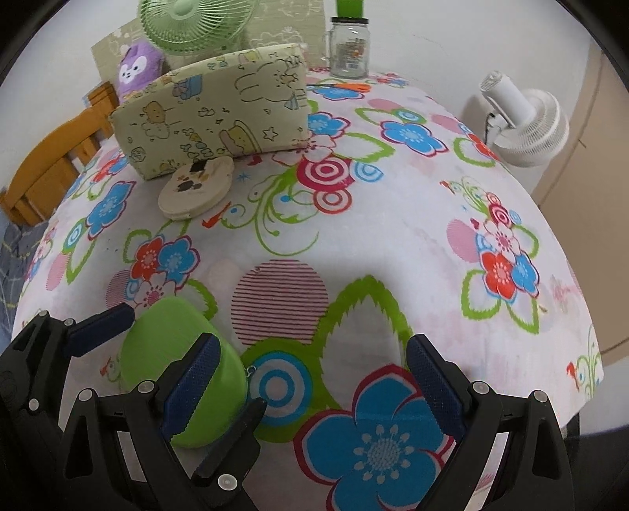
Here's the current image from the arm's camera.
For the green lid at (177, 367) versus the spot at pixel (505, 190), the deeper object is the spot at pixel (505, 190).
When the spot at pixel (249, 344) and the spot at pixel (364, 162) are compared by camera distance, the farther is the spot at pixel (364, 162).
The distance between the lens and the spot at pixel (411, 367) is 0.104 meters.
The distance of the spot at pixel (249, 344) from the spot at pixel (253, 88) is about 0.194 meters.
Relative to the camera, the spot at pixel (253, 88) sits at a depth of 0.154 meters.
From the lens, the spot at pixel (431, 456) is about 0.087 meters away.
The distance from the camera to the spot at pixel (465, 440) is 0.043 meters.
